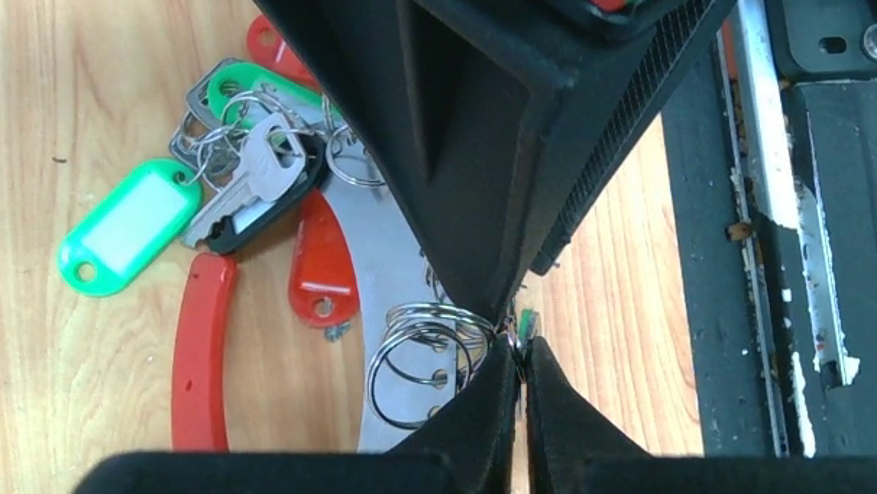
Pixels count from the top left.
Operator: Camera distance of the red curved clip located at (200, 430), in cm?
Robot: 17.9 centimetres
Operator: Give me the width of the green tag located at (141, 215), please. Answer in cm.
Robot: 2.2 centimetres
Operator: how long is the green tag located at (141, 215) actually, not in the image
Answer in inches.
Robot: 2.0 inches
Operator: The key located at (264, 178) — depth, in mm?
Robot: 181 millimetres
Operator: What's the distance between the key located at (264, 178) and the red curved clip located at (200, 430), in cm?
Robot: 7.5 centimetres
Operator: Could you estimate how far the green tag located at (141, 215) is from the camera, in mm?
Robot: 189 millimetres
